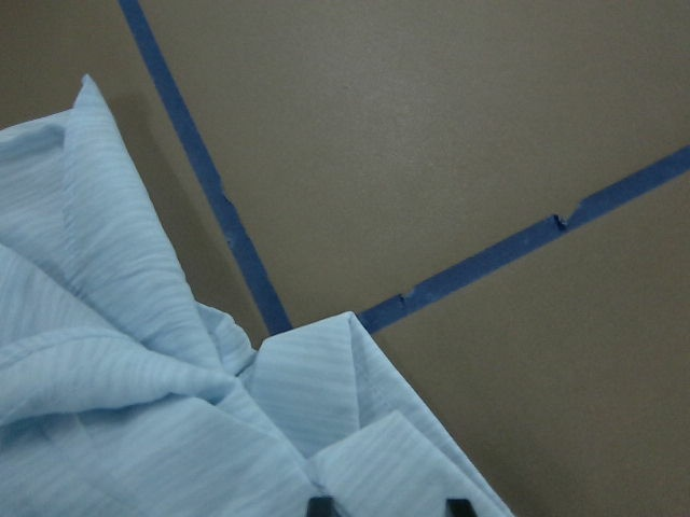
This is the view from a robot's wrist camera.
Question: Point 536,228 is how far from the camera?
Answer: 0.214 m

Question: Report the depth value at point 615,223.
Answer: 0.211 m

Question: Along the viewing direction, how far away is point 110,410?
Answer: 0.179 m

Question: Find the difference in distance from the camera, point 50,139 versus point 372,451.
Answer: 0.080 m

